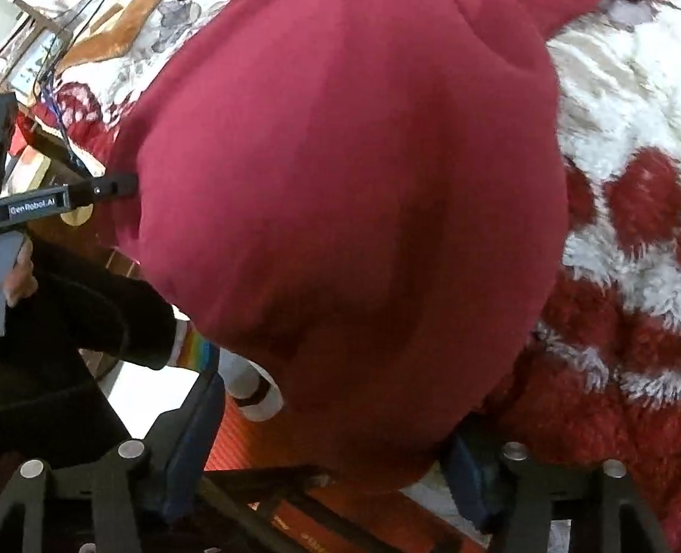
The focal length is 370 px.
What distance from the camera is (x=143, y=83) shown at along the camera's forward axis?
15.44 inches

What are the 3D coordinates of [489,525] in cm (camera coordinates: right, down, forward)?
(3.3, 5.4, 6.1)

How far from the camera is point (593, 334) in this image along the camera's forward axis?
0.281ft

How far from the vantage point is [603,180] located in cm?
9.1

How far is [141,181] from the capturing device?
0.230 meters

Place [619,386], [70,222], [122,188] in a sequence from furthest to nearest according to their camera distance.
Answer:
[70,222], [122,188], [619,386]

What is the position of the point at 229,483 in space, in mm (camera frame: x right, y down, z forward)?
(-120, 229, 345)

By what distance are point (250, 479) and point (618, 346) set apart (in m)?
0.410

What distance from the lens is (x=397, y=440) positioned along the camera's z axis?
9.8 centimetres

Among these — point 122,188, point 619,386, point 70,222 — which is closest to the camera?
point 619,386

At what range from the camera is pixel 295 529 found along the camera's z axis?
1.558 feet

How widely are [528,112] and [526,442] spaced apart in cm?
9.4

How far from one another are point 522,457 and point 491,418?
0.027 meters

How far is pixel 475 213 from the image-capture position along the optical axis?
0.296ft

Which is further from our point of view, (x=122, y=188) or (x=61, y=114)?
(x=61, y=114)

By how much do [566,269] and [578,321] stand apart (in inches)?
0.61

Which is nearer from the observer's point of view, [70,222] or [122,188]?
[122,188]

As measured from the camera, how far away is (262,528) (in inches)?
9.63

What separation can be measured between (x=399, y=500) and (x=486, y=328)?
1.544ft

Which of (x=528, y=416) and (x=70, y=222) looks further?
(x=70, y=222)

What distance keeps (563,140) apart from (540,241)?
0.048 m

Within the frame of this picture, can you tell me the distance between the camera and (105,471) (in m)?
0.059

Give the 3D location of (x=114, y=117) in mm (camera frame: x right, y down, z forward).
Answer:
(-303, -219, 394)
